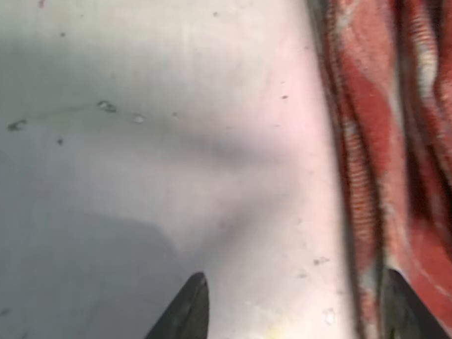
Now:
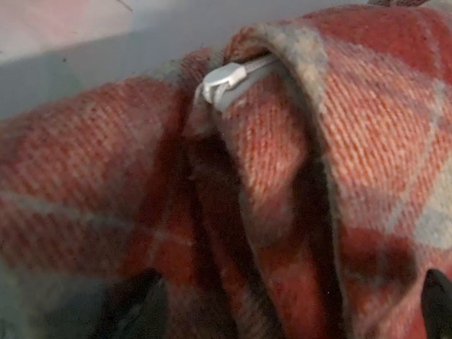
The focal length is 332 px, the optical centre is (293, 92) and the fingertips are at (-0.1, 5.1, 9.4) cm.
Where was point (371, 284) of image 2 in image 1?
out of view
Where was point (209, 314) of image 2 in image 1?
[390, 19]
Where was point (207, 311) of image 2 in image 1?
[389, 17]
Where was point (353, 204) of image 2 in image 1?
out of view
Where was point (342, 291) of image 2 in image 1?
out of view
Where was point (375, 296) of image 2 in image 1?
out of view
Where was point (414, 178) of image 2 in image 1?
out of view
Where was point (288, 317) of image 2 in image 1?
out of view
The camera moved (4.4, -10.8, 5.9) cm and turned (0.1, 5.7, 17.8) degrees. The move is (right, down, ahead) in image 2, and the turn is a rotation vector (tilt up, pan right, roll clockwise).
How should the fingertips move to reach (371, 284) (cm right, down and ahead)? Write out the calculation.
Same point in image 1: out of view, so can't triangulate
Depth by eye ≈ 8.7 cm
Right of the camera ≈ 2.1 cm
Down from the camera ≈ 4.7 cm
From the fingertips = (right, down, depth) - fingertips = (2.1, 4.7, 8.7) - (-0.1, 5.1, 9.4) = (2.2, -0.4, -0.7) cm
Is that point where the fingertips would close? maybe
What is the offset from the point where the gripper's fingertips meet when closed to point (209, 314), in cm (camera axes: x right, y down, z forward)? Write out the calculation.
Same point in image 1: (390, 19)
Lens distortion: small
Without the rotation = (390, 19) rotated by (-0.1, -5.7, -17.8) degrees = (329, 0)
Parallax in y = 0 - 314 = -314 px
Pixels from centre = 0 - 92 = -92 px
Depth = (focal length × move down - pixels from centre × move ahead) / parallax = (332 × (-10.8) - (-92) × 5.9) / (-314) = (-3585.6 - (-542.8)) / (-314) = -3042.8 / (-314) = 9.7 cm
Right of the camera ≈ -2.4 cm
Down from the camera ≈ 6.0 cm
From the fingertips = (right, down, depth) - fingertips = (-2.4, 6.0, 9.7) - (-0.1, 5.1, 9.4) = (-2.3, 0.9, 0.3) cm
Is that point where the fingertips would close? maybe
